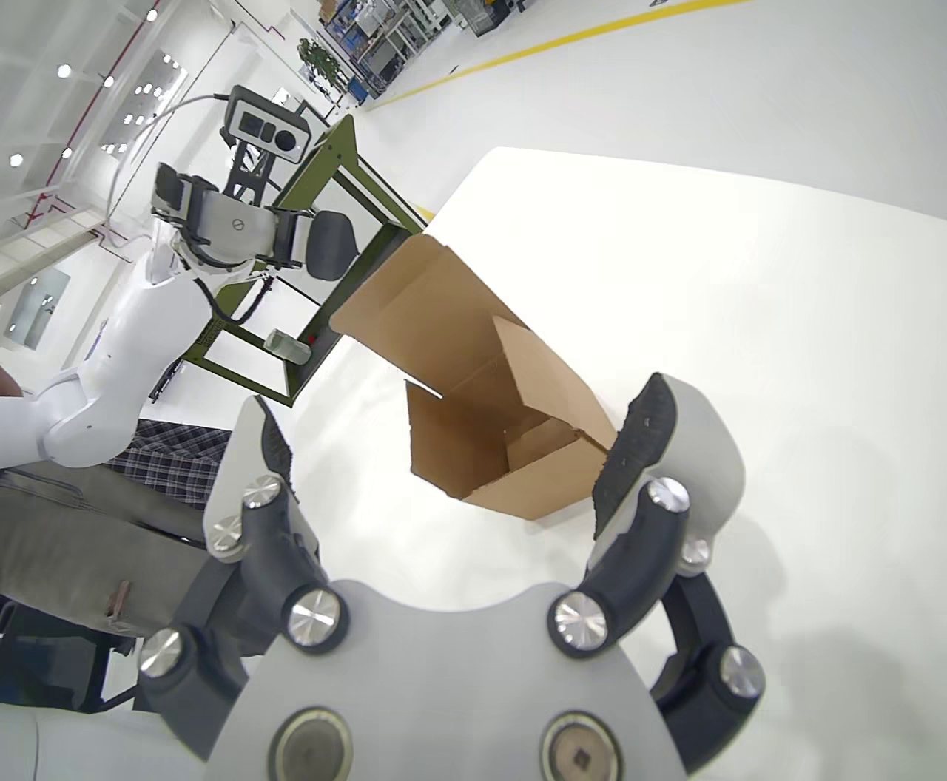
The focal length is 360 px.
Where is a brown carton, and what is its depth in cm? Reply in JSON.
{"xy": [514, 435], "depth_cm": 29.0}
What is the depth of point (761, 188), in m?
0.240
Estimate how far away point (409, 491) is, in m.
0.360
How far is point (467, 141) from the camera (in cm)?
278.5
